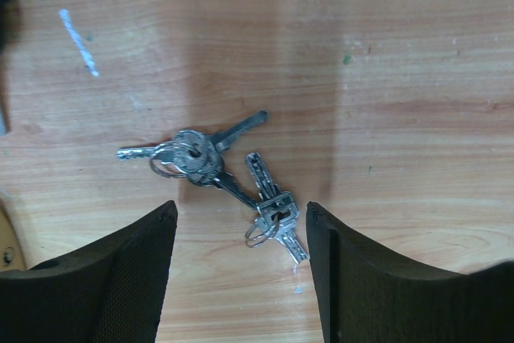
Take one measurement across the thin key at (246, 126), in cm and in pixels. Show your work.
Real size ≈ 2.7 cm
Endpoints: (214, 144), (267, 115)
Size in pixels = √((267 - 214)² + (144 - 115)²) = 60 px
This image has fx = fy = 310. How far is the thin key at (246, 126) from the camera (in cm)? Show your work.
Depth = focal length · real size / size in pixels = 310 · 2.7 / 60 = 13.9 cm
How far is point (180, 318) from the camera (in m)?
0.20
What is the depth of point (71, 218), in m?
0.16
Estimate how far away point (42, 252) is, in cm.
17.5
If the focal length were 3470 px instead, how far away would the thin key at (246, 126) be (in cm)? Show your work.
Depth = focal length · real size / size in pixels = 3470 · 2.7 / 60 = 156.2 cm
